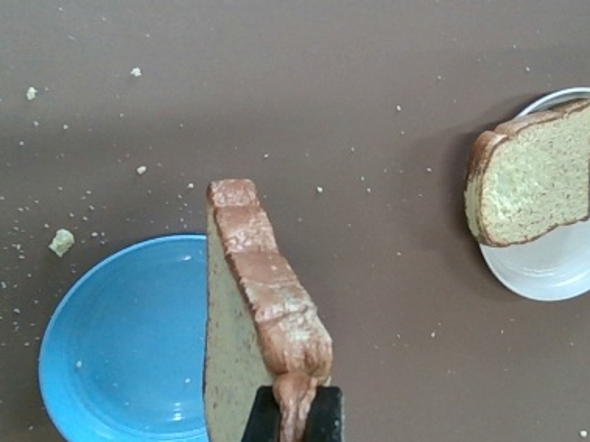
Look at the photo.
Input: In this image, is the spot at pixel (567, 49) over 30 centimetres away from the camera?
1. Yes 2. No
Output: 1.
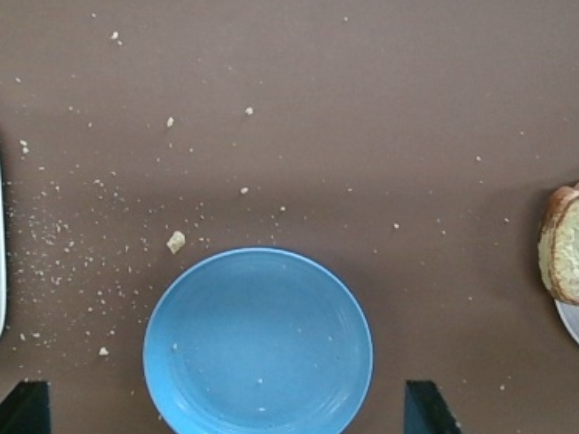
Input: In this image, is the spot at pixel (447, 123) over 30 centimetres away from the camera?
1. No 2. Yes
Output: 2.
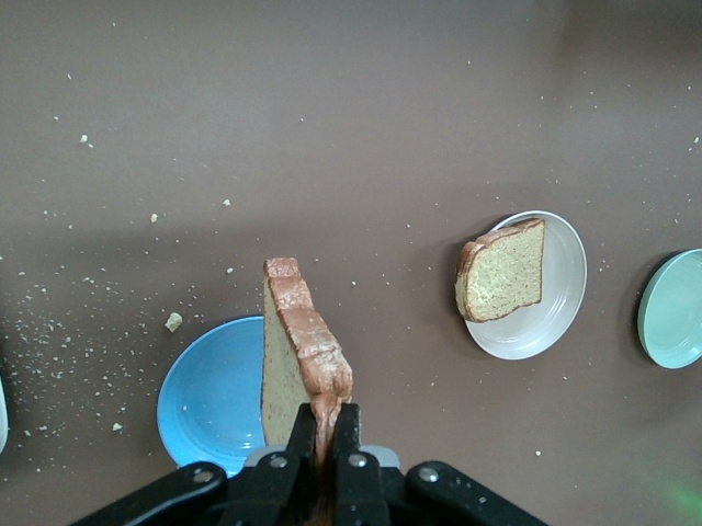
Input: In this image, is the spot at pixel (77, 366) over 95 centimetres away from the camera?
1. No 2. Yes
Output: 1.
